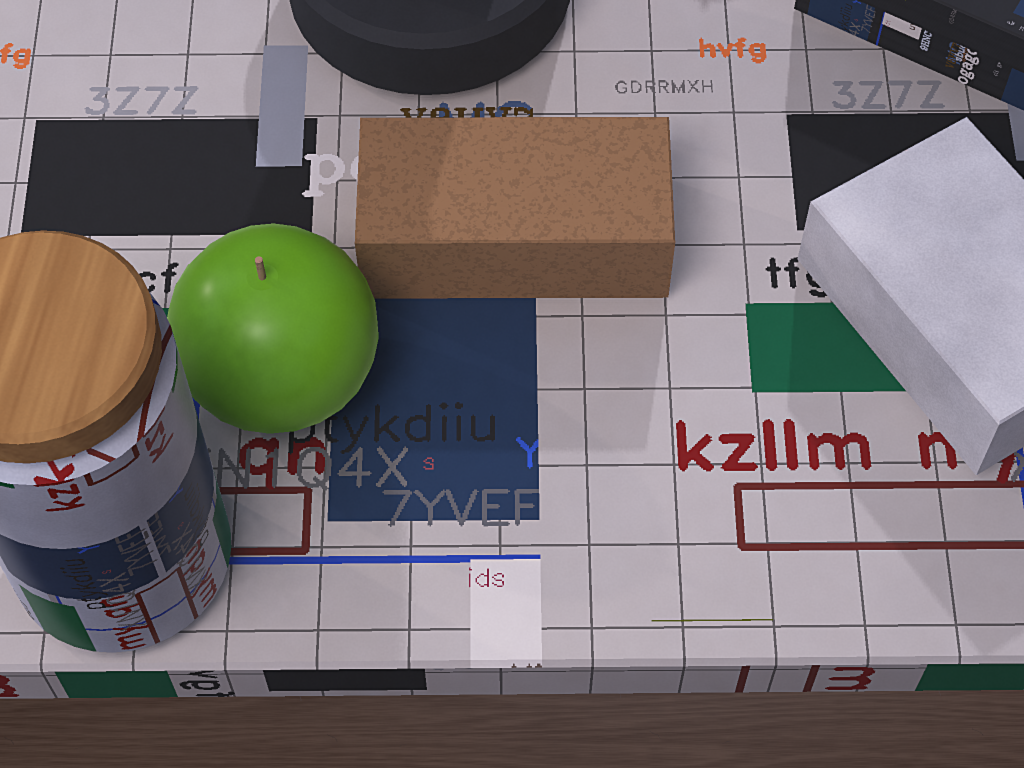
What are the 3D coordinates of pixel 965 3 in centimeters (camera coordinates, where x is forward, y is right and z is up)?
(72.2, 16.5, 13.9)

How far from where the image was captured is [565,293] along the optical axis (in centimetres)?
70.2

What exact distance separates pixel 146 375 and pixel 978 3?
0.358 m

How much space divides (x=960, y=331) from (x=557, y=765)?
2.623 ft

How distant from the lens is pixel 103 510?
0.550 m

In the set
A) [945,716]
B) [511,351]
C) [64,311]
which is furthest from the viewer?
[945,716]

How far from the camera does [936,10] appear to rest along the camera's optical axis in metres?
0.727

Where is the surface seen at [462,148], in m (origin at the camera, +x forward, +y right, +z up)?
(0.692, -0.017, 0.082)

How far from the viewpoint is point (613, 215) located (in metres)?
0.678

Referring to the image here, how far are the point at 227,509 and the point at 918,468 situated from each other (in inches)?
9.21

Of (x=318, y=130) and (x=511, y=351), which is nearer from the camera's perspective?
(x=511, y=351)

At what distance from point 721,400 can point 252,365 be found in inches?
6.50

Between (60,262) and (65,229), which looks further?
(65,229)

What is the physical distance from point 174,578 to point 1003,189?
1.017 ft

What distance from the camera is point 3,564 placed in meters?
0.599

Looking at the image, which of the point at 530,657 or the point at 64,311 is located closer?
the point at 64,311

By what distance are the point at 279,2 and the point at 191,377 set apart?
0.643ft

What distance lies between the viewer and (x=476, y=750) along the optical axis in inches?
55.02

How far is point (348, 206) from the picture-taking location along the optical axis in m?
0.725

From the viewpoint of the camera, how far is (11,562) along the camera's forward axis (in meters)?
0.587

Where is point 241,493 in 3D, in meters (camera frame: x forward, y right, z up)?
(0.668, -0.091, -0.037)

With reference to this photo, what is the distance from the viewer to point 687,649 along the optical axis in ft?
2.100

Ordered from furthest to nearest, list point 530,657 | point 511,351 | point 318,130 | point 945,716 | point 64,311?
1. point 945,716
2. point 318,130
3. point 511,351
4. point 530,657
5. point 64,311
